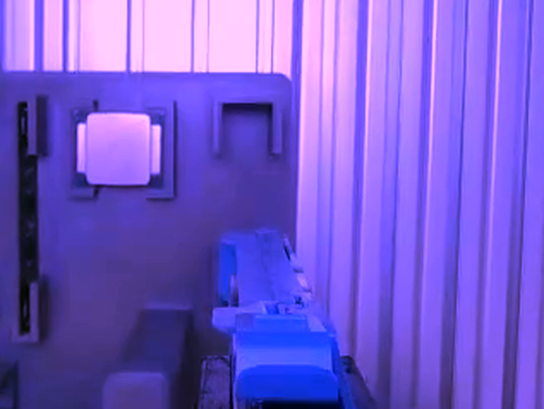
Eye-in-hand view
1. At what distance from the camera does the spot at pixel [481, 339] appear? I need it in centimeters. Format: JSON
{"answer_cm": 43.5}
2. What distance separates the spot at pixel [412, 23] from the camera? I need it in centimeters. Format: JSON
{"answer_cm": 41.0}
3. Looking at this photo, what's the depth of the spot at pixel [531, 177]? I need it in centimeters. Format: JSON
{"answer_cm": 42.4}
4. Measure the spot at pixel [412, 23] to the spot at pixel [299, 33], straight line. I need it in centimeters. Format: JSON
{"answer_cm": 6.9}
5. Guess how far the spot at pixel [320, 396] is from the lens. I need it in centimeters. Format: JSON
{"answer_cm": 11.9}
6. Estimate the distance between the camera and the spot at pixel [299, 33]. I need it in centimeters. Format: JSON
{"answer_cm": 40.7}
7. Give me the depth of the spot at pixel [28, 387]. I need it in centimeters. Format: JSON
{"answer_cm": 41.3}
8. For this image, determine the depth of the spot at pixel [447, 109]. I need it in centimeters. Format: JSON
{"answer_cm": 41.6}
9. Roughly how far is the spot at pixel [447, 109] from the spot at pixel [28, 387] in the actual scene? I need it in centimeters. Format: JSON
{"answer_cm": 30.9}
